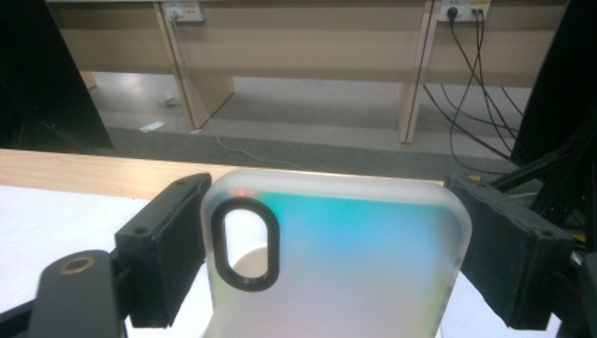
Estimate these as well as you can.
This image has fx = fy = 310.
Question: Tell me the distance between the camera and the frosted phone case at column 352, row 261. (Unit: cm)
Answer: 8.3 cm

Question: Report the depth value at the surface at column 528, row 52. (Unit: cm)
Answer: 115.7 cm

Question: How much distance lies between the frosted phone case at column 352, row 261 and the surface at column 506, row 266, point to point in cm?
Answer: 3.8 cm

